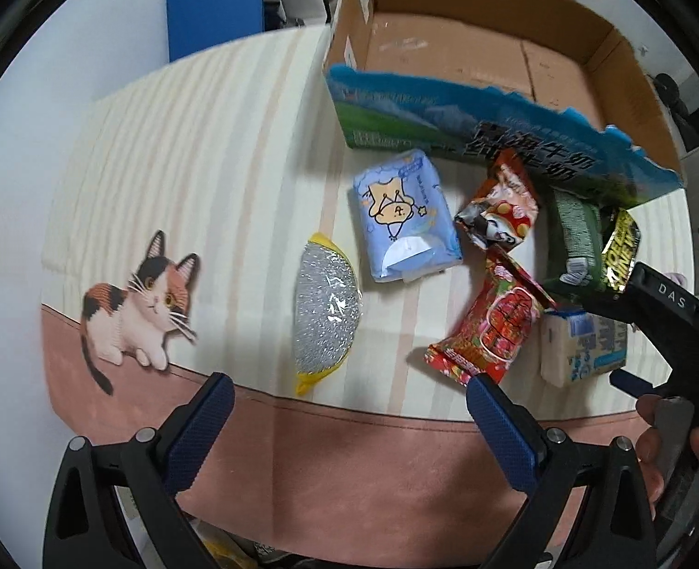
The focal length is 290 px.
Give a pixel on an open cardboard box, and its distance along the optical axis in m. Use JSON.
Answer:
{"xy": [495, 93], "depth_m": 0.124}

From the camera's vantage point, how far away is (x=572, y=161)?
6.37 inches

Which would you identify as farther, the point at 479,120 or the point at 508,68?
the point at 508,68

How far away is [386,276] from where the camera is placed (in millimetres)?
215

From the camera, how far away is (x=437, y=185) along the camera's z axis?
205 mm

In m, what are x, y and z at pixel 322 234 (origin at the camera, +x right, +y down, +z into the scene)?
(-0.023, -0.044, 0.247)

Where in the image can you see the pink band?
(347, 463)

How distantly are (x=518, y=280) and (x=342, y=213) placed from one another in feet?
0.533

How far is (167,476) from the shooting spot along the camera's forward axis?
2.19 inches

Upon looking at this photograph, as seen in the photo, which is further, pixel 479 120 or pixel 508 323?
pixel 508 323

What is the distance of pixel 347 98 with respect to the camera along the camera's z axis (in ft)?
0.543

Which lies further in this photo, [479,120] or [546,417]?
[546,417]

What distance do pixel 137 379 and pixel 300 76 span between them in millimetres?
419

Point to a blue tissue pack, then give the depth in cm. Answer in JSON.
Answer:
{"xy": [405, 225], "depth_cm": 21.2}

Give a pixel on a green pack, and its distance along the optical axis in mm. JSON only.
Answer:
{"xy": [571, 234], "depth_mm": 189}

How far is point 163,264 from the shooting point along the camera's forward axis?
271 millimetres

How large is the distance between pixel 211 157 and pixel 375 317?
247mm

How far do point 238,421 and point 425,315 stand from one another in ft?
0.684

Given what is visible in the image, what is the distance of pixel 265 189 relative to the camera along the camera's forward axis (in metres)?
0.258

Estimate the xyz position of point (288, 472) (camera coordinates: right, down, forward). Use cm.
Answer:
(-6.2, 19.1, 24.0)

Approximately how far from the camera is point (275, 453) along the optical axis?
0.243 metres
